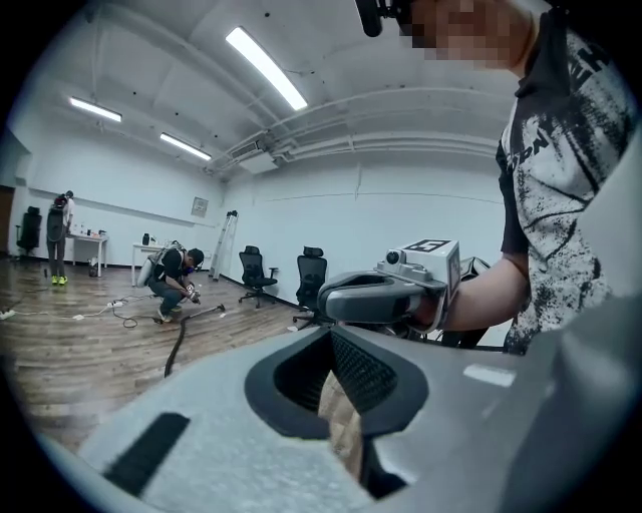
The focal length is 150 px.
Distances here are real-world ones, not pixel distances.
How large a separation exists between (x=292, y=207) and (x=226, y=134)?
2417 millimetres

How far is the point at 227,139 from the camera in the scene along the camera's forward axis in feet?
8.83

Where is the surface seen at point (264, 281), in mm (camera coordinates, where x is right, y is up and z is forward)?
(-1154, -504, 2702)

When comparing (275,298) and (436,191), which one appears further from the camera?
(275,298)

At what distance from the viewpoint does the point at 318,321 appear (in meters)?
2.11

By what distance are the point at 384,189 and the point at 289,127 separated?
2.21 meters

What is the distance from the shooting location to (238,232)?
375.6cm

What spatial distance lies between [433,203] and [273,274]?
3.14 metres

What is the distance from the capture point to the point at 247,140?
2394mm

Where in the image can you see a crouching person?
(173,282)

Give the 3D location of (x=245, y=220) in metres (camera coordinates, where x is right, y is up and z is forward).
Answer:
(-2.113, 0.879, 3.650)

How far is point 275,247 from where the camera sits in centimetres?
308.8

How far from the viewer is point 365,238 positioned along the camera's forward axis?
229.4 centimetres

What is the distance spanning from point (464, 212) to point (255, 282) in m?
3.60

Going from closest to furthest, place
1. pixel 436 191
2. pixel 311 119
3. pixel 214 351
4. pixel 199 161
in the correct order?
pixel 214 351 < pixel 436 191 < pixel 311 119 < pixel 199 161

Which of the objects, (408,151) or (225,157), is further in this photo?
(225,157)

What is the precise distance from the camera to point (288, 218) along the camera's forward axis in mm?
2995

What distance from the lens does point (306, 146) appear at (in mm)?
2216
